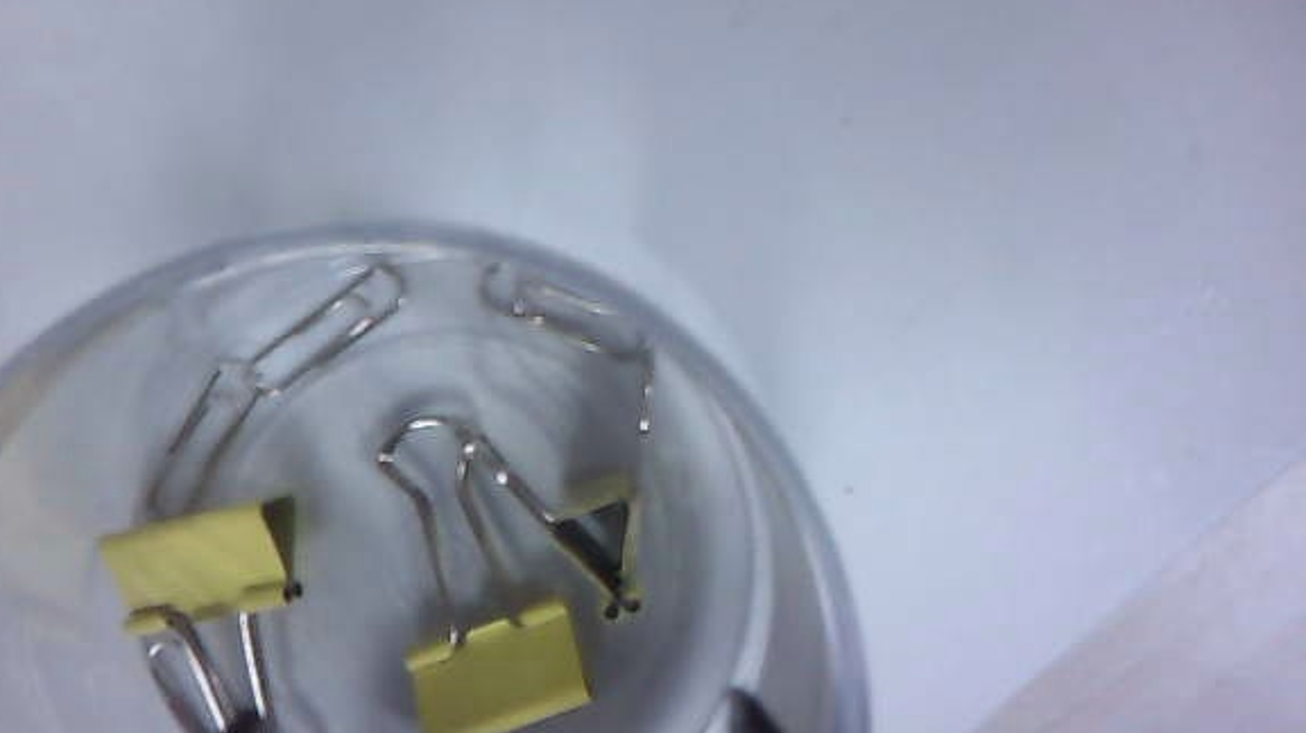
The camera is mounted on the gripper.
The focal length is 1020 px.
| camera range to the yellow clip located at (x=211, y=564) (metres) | 0.150 |
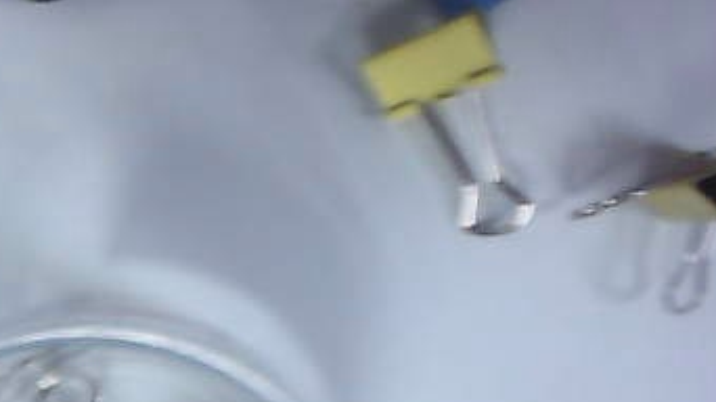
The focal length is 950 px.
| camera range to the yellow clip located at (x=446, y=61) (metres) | 0.198 |
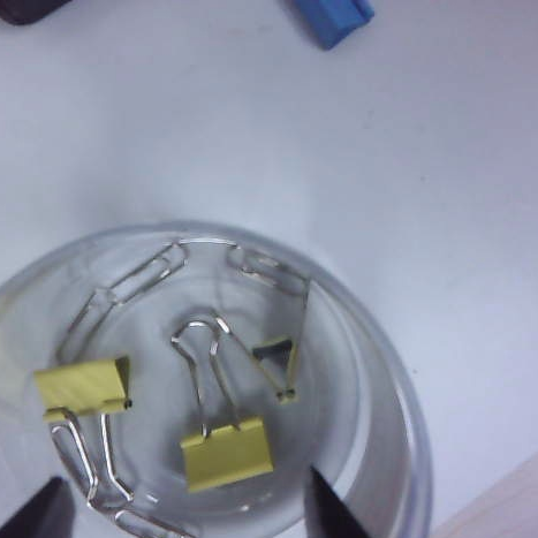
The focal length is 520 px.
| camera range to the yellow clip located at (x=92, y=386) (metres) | 0.152 |
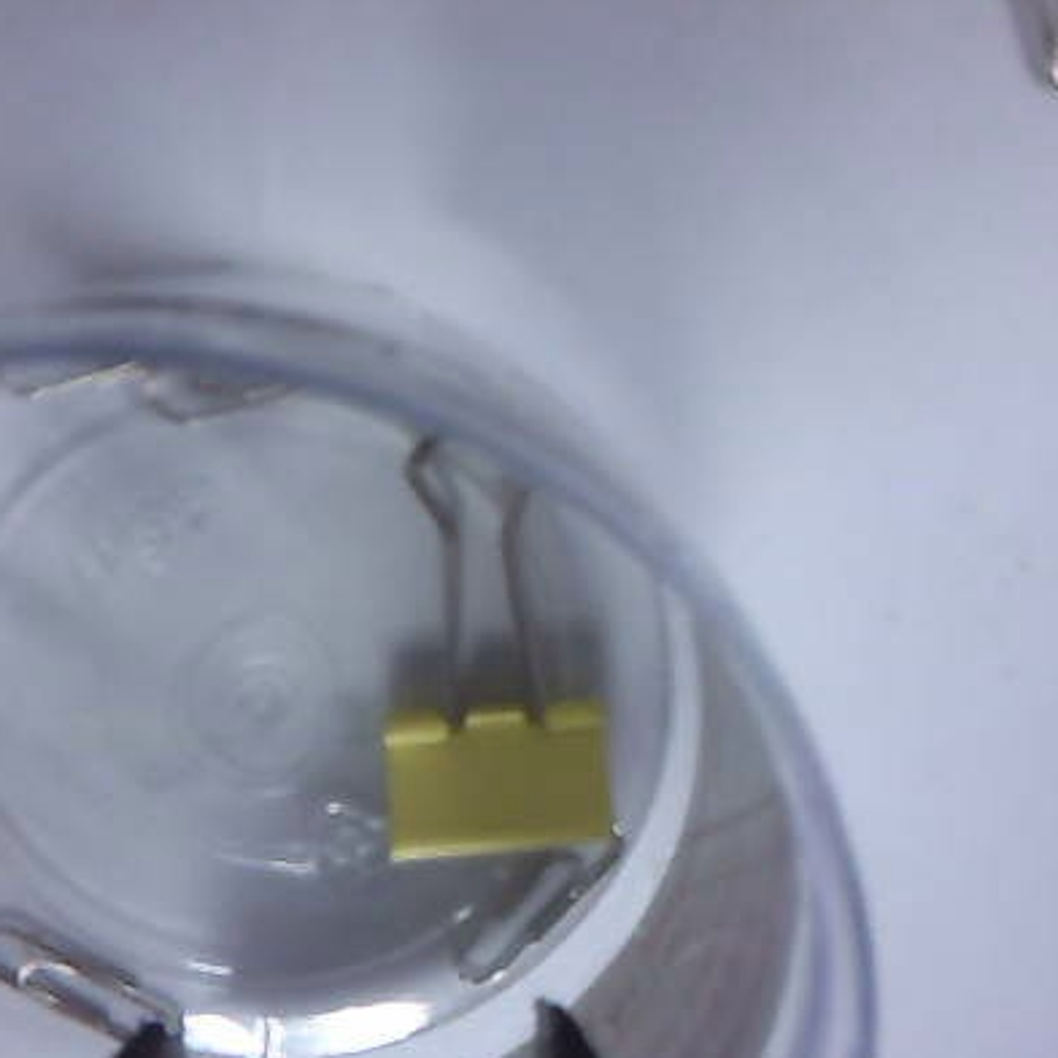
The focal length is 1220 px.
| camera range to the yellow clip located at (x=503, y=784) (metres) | 0.137 |
